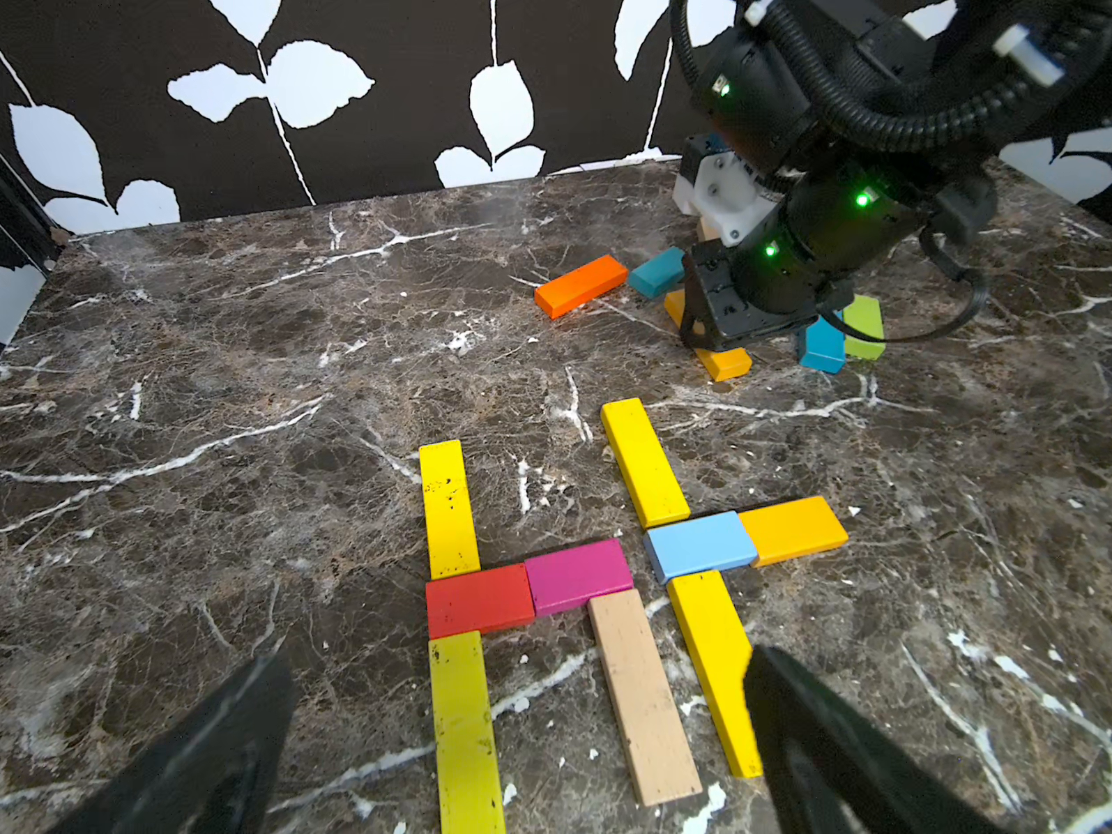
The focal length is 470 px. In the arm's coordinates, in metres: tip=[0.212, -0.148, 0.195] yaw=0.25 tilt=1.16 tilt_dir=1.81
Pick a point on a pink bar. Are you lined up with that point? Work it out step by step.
Pink bar: pixel (581, 574)
Where the gripper would land, going straight down: (506, 757)
Offset right in the image ≈ 0.044 m
Offset up in the image ≈ 0.081 m
Image right, in the arm's axes = (cos(yaw), sin(yaw)) = (cos(0.25), sin(0.25)) = (0.969, 0.247)
Image up, in the arm's axes = (-sin(yaw), cos(yaw)) = (-0.247, 0.969)
Move = offset right × image right + offset up × image up = 0.044 × (0.969, 0.247) + 0.081 × (-0.247, 0.969) = (0.023, 0.089) m
Target = tip + move = (0.212, -0.148) + (0.023, 0.089) = (0.235, -0.059) m
Length of the move = √(0.023² + 0.089²) = 0.092 m
Lined up (within 0.02 m)? 0.092 ≥ 0.02, so no
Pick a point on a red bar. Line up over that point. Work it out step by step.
Red bar: pixel (483, 600)
Where the gripper would land, going straight down: (506, 757)
Offset right in the image ≈ -0.013 m
Offset up in the image ≈ 0.067 m
Image right, in the arm's axes = (cos(yaw), sin(yaw)) = (cos(0.25), sin(0.25)) = (0.969, 0.247)
Image up, in the arm's axes = (-sin(yaw), cos(yaw)) = (-0.247, 0.969)
Move = offset right × image right + offset up × image up = -0.013 × (0.969, 0.247) + 0.067 × (-0.247, 0.969) = (-0.029, 0.062) m
Target = tip + move = (0.212, -0.148) + (-0.029, 0.062) = (0.183, -0.086) m
Length of the move = √((-0.029)² + 0.062²) = 0.068 m
Lined up before moving (within 0.02 m)? 0.068 ≥ 0.02, so no
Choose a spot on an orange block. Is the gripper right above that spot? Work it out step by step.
Orange block: pixel (585, 283)
Where the gripper would land, going straight down: (506, 757)
Offset right in the image ≈ 0.073 m
Offset up in the image ≈ 0.334 m
Image right, in the arm's axes = (cos(yaw), sin(yaw)) = (cos(0.25), sin(0.25)) = (0.969, 0.247)
Image up, in the arm's axes = (-sin(yaw), cos(yaw)) = (-0.247, 0.969)
Move = offset right × image right + offset up × image up = 0.073 × (0.969, 0.247) + 0.334 × (-0.247, 0.969) = (-0.012, 0.342) m
Target = tip + move = (0.212, -0.148) + (-0.012, 0.342) = (0.200, 0.194) m
Length of the move = √((-0.012)² + 0.342²) = 0.342 m
Lined up (within 0.02 m)? 0.342 ≥ 0.02, so no
